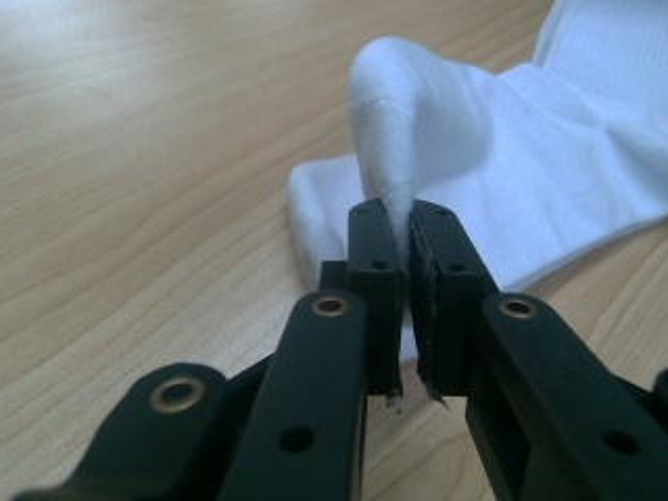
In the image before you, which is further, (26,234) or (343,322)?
(26,234)

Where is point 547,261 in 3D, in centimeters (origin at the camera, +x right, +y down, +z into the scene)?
(7.8, 0.4, 15.9)

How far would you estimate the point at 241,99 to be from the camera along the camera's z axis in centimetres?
20.6

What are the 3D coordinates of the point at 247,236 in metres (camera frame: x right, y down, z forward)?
(-0.031, -0.005, 0.169)

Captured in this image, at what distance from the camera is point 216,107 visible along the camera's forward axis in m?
0.20

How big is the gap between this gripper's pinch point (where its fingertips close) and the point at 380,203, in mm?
7

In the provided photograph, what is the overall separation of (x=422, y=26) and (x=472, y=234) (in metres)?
0.15

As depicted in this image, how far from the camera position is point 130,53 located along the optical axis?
0.22 metres

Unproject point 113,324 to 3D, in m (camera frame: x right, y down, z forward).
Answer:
(-0.070, 0.024, 0.149)

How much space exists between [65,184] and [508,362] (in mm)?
172

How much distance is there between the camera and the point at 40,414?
0.439 ft

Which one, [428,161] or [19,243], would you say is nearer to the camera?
[428,161]

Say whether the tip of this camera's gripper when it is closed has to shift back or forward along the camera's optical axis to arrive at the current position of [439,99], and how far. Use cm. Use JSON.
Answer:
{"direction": "forward", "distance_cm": 1.9}

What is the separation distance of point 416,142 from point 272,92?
0.11 metres

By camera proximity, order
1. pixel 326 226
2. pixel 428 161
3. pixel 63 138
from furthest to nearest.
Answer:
pixel 63 138
pixel 326 226
pixel 428 161

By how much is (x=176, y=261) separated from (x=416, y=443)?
0.327 feet

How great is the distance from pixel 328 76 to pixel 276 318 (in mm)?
126

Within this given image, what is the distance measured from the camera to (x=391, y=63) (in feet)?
0.35

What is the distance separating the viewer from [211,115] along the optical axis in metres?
0.20

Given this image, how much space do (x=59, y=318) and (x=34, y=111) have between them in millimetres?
96

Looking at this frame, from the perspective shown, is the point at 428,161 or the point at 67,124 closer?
the point at 428,161

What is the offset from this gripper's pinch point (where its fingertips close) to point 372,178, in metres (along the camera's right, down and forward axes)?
(-0.003, -0.013, 0.006)

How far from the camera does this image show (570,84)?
21.1 cm

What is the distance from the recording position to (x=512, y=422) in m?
0.07

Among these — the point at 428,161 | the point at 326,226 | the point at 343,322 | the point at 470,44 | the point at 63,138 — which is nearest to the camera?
the point at 343,322

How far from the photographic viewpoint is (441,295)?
8.0cm

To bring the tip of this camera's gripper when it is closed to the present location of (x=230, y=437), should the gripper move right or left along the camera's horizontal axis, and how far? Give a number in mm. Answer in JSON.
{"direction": "left", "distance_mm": 27}
